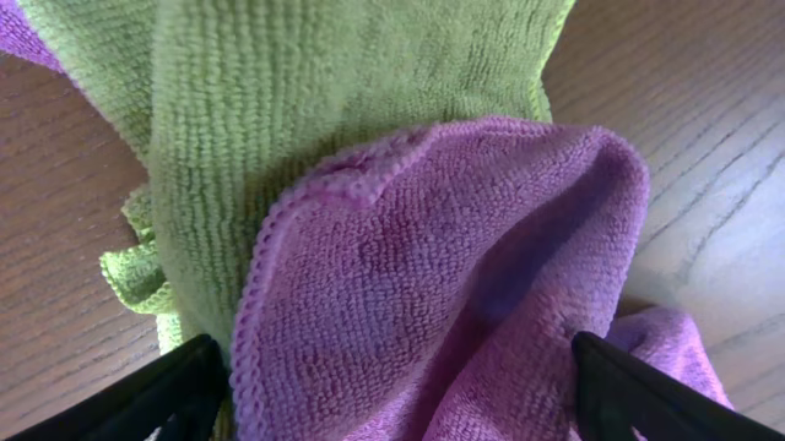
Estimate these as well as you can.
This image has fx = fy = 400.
Measured in the wrist cam image, the lilac cloth located at (445, 245)'s vertical distance from the end effector's aim line is 1.2in up.
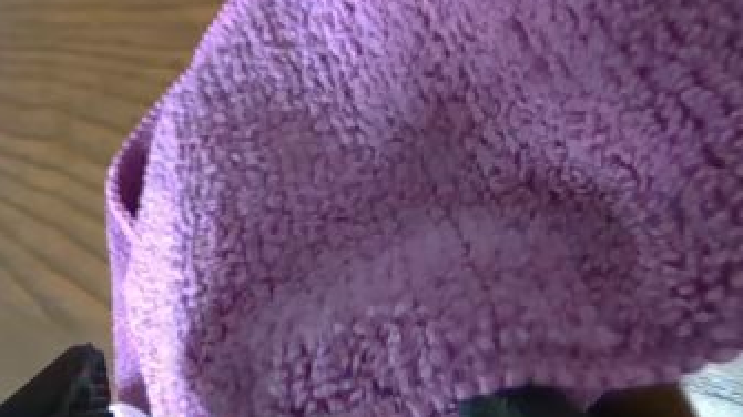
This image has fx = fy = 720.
Measured in the wrist cam image, the lilac cloth located at (604, 18)'s vertical distance from the end effector's aim line is 1.8in up.
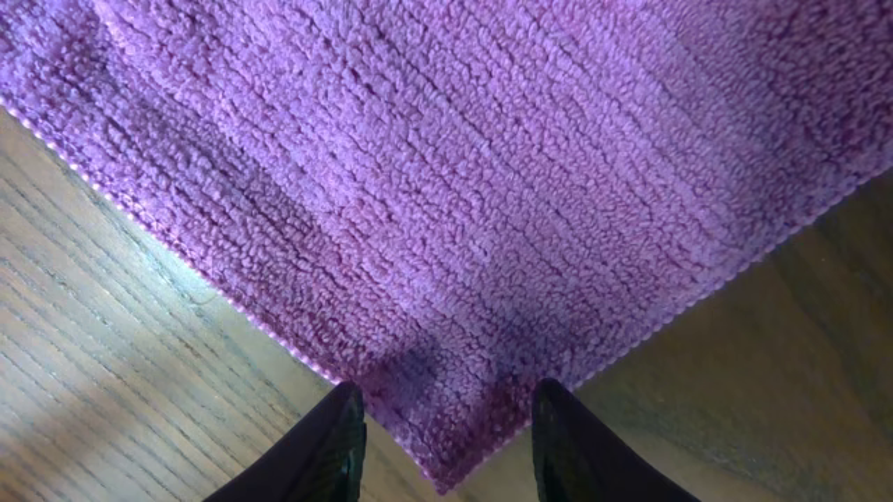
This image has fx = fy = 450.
Measured in the wrist cam image, the lilac cloth located at (463, 181)'s vertical distance from the end effector's aim line is 1.8in up.
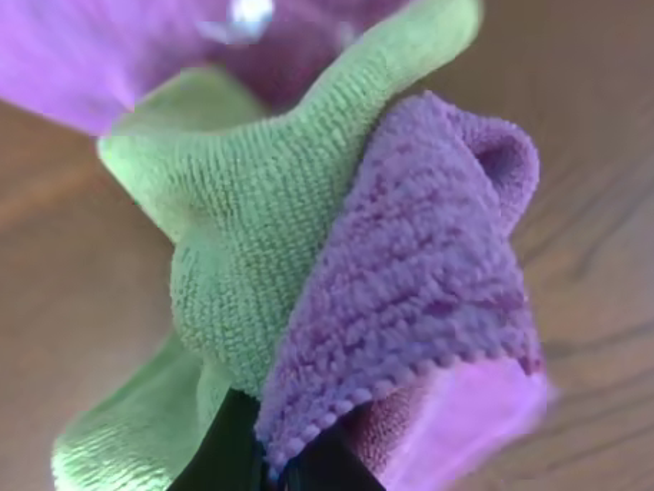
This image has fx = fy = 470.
Measured in the wrist cam image, the lilac cloth located at (66, 42)'s vertical distance from the end effector's aim line is 2.4in up.
